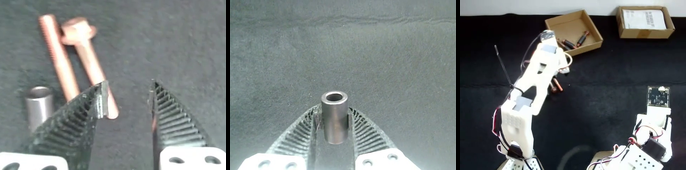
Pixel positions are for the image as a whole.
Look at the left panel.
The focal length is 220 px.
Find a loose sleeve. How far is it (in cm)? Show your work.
Pixel: (40, 106)
Edge pixels: (27, 110), (53, 106)
Apparent span = sqrt((53 - 27)**2 + (110 - 106)**2) = 26 px
Actual span ~ 1.6 cm
Depth = focal length * actual span / apparent span = 220 * 1.6 / 26 = 13.5 cm
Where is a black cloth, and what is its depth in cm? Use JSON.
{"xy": [217, 18], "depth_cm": 14.1}
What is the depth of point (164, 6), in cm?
13.4
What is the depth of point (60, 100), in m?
0.150
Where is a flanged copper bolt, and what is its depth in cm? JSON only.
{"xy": [89, 69], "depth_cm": 13.6}
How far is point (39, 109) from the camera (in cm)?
13.9
